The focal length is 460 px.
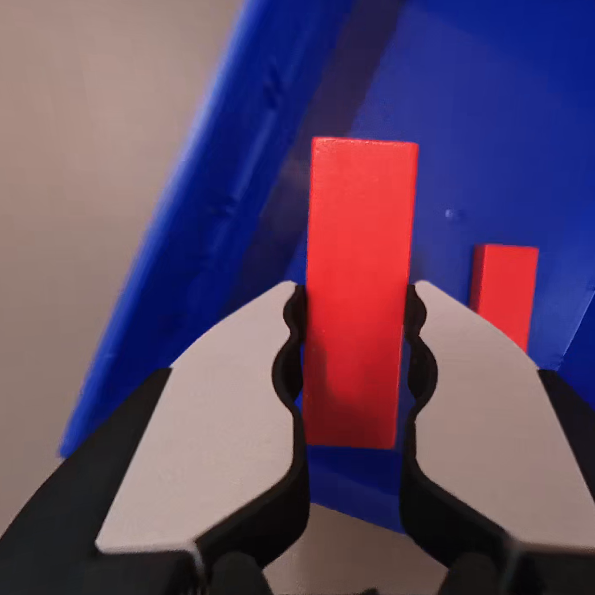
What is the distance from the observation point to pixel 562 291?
23.5cm

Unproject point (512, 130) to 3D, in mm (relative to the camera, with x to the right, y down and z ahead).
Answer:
(114, -87, 230)

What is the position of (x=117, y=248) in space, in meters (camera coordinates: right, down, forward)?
(-0.086, -0.023, 0.242)

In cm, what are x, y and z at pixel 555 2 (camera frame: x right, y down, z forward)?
(13.4, -15.0, 22.4)

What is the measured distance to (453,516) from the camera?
0.064 metres

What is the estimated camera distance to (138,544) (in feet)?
0.212

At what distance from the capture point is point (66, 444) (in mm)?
144

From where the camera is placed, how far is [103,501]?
71 millimetres

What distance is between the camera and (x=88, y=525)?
6.8 cm

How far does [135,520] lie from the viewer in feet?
0.222

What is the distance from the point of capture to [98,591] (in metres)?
0.060

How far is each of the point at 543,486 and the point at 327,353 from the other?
76 mm

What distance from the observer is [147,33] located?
0.766 feet

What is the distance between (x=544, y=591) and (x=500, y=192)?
217 mm
